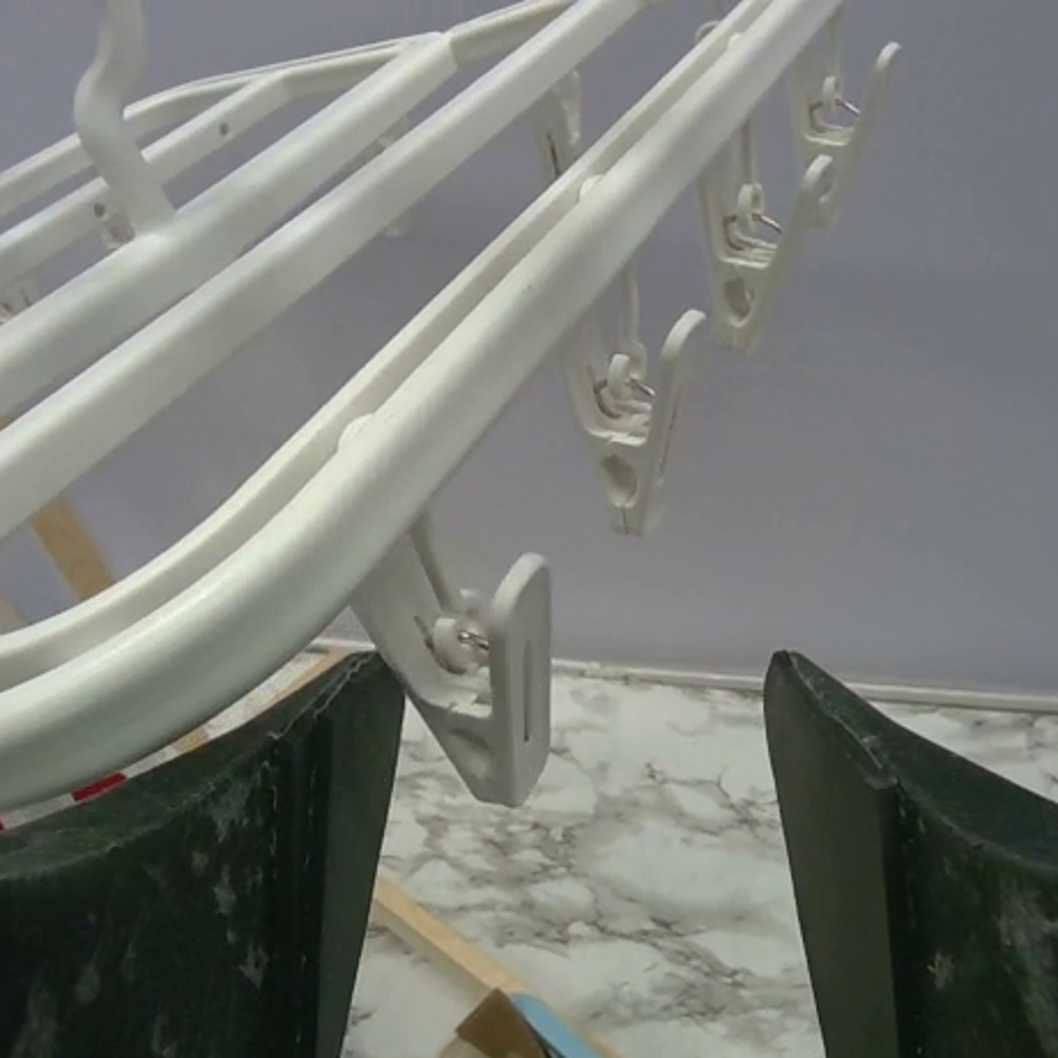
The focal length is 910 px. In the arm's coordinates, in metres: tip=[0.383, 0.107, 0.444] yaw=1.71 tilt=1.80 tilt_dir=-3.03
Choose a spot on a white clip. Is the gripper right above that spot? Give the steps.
White clip: pixel (470, 661)
Spot straight below the gripper: (576, 676)
Error right in the picture ≈ -0.014 m
Error up in the picture ≈ -0.009 m
Picture right, in the arm's axes = (cos(yaw), sin(yaw)) = (cos(1.71), sin(1.71)) = (-0.139, 0.990)
Picture up, in the arm's axes = (-sin(yaw), cos(yaw)) = (-0.990, -0.139)
Move = error right × picture right + error up × picture up = -0.014 × (-0.139, 0.990) + (-0.009) × (-0.990, -0.139) = (0.011, -0.013) m
New position = tip + move = (0.383, 0.107) + (0.011, -0.013) = (0.394, 0.094) m
Length of the move = √(0.011² + (-0.013)²) = 0.017 m
Lined up (within 0.02 m)? 0.017 < 0.02, so yes
